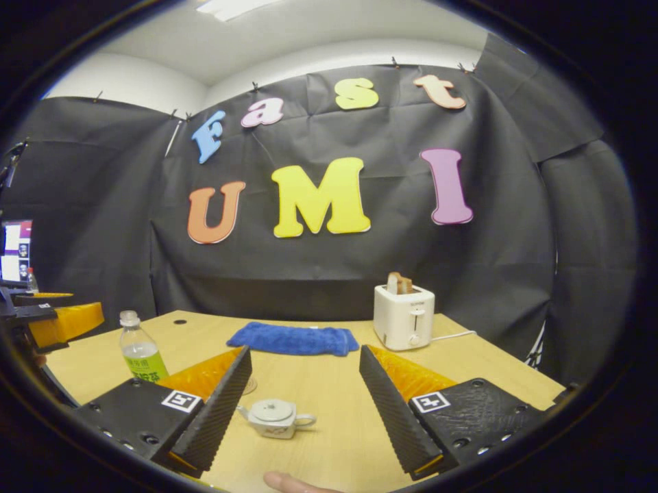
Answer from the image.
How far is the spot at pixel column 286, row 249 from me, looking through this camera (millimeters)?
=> 808 millimeters
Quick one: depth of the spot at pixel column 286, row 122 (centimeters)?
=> 83.5 centimeters
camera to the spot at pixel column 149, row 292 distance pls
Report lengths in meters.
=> 0.848 meters
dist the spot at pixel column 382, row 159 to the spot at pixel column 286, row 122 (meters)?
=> 0.454 meters
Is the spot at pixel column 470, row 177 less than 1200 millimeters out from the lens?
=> Yes
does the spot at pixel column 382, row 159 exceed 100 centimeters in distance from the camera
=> No
